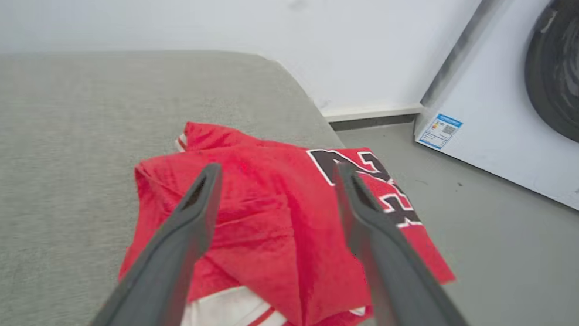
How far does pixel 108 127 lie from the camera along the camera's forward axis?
0.25 metres

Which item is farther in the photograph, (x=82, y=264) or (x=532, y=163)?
(x=532, y=163)

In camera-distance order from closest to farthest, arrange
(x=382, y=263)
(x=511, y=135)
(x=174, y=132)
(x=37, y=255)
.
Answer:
1. (x=382, y=263)
2. (x=37, y=255)
3. (x=174, y=132)
4. (x=511, y=135)

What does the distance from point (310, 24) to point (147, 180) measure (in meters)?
0.56

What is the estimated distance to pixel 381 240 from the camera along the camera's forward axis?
0.259 ft

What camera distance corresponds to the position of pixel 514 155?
38.48 inches

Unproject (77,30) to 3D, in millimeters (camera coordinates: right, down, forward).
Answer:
(-361, -225, 458)

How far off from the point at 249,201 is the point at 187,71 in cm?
23.6

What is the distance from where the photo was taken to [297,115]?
34.3 cm

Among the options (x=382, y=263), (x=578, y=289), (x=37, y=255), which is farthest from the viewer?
(x=578, y=289)

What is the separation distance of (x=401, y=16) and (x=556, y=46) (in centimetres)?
39.3

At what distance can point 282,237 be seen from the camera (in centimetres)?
18.2

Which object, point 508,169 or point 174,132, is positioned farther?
point 508,169

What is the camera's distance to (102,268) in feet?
0.56

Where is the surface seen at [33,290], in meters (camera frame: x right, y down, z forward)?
(-0.146, 0.073, 0.154)

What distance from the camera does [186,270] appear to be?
0.243ft

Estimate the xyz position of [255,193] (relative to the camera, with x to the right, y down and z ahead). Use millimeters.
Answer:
(-23, 21, 195)

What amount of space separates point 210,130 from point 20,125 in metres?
0.16

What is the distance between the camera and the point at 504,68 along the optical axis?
811 millimetres

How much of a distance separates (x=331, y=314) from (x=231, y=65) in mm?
331

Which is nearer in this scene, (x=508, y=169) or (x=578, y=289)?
(x=578, y=289)

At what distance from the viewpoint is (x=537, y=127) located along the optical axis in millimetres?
894

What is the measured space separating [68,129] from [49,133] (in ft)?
0.04
